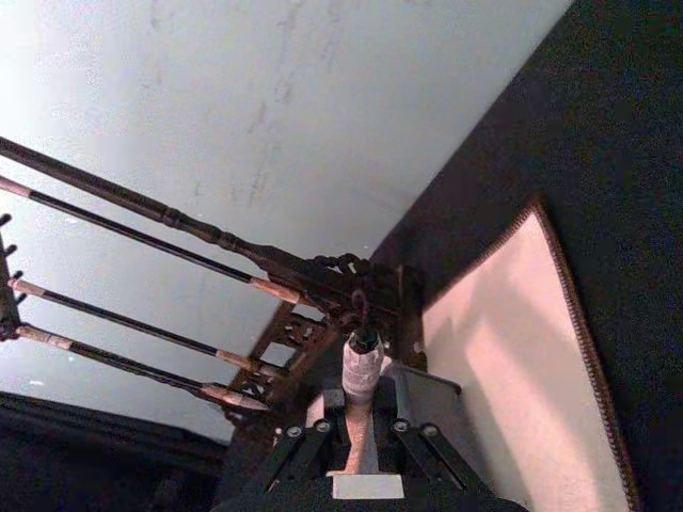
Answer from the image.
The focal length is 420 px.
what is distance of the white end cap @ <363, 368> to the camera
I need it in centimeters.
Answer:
14.5cm
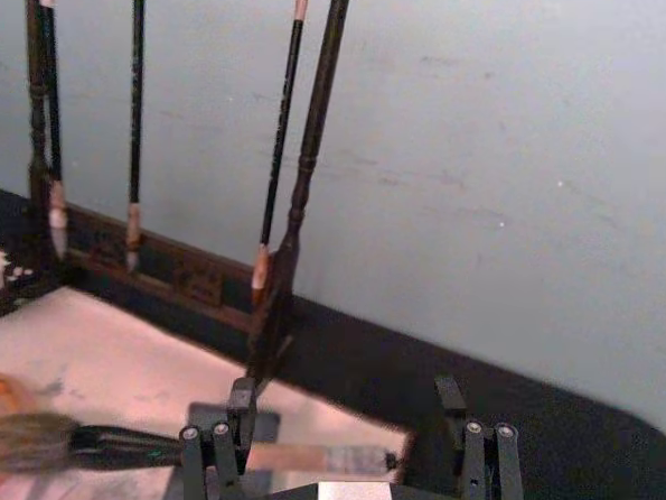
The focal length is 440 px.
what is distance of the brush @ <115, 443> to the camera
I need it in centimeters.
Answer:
24.2cm
